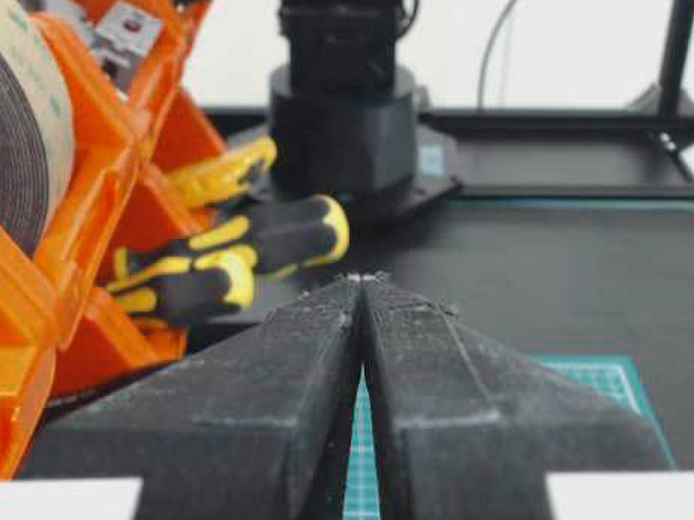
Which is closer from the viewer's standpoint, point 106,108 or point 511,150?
point 106,108

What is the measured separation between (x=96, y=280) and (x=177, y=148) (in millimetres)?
137

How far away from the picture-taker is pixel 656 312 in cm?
68.5

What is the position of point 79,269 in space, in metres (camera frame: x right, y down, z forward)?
(-0.069, 0.003, 0.249)

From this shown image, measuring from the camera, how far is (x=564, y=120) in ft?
3.12

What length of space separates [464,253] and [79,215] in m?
0.52

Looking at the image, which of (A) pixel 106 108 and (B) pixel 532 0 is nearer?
(A) pixel 106 108

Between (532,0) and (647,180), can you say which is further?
(532,0)

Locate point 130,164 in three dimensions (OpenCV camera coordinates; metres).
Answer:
(-0.069, -0.031, 0.311)

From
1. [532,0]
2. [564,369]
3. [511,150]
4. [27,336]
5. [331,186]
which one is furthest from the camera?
[532,0]

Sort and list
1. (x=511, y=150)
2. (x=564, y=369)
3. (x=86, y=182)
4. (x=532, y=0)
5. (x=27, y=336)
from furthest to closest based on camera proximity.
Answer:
(x=532, y=0) > (x=511, y=150) > (x=564, y=369) > (x=86, y=182) > (x=27, y=336)

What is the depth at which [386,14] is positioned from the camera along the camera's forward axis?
76.6 cm

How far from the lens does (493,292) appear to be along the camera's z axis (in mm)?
706

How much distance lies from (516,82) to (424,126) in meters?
1.07

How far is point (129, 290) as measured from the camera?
392 mm

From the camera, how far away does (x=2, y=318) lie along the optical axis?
0.22 metres

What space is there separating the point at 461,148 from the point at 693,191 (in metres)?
0.22

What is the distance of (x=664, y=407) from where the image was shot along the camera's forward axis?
0.60 m

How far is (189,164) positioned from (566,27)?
5.003ft

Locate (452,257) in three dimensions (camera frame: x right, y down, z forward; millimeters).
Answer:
(82, -2, 747)

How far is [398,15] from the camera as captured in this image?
2.551 ft

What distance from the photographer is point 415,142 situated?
82.2 cm

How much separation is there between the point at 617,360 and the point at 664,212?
22.7 cm
